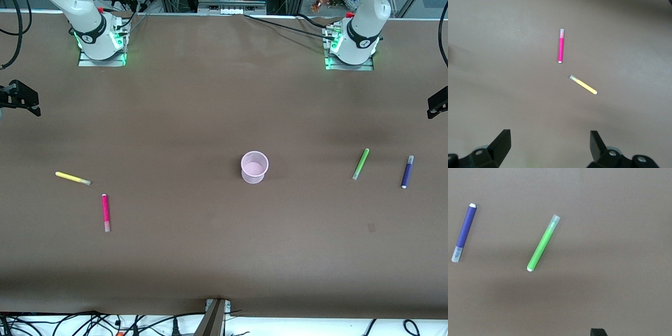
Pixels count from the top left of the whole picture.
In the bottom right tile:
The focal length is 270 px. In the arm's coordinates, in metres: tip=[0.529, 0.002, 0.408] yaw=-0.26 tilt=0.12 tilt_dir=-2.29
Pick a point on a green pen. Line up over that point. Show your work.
Green pen: pixel (543, 244)
Spot straight below the gripper: (533, 224)
Error right in the image: about 0.021 m
Error up in the image: about -0.040 m
Image right, in the arm's axes = (cos(yaw), sin(yaw)) = (cos(-0.26), sin(-0.26)) = (0.966, -0.257)
Image up, in the arm's axes = (-sin(yaw), cos(yaw)) = (0.257, 0.966)
Move = error right * image right + error up * image up = 0.021 * (0.966, -0.257) + (-0.040) * (0.257, 0.966) = (0.010, -0.044) m
Goal = tip + move = (0.529, 0.002) + (0.010, -0.044) = (0.539, -0.042) m
Distance to move = sqrt(0.010^2 + (-0.044)^2) = 0.045 m
Lined up before moving (within 0.02 m)? 0.045 >= 0.02, so no
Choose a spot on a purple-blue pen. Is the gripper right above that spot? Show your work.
Purple-blue pen: pixel (463, 233)
Spot straight below the gripper: (533, 224)
Error right in the image: about -0.147 m
Error up in the image: about -0.017 m
Image right, in the arm's axes = (cos(yaw), sin(yaw)) = (cos(-0.26), sin(-0.26)) = (0.966, -0.257)
Image up, in the arm's axes = (-sin(yaw), cos(yaw)) = (0.257, 0.966)
Move = error right * image right + error up * image up = -0.147 * (0.966, -0.257) + (-0.017) * (0.257, 0.966) = (-0.146, 0.021) m
Goal = tip + move = (0.529, 0.002) + (-0.146, 0.021) = (0.383, 0.023) m
Distance to move = sqrt((-0.146)^2 + 0.021^2) = 0.148 m
Lined up (within 0.02 m)? 0.148 >= 0.02, so no
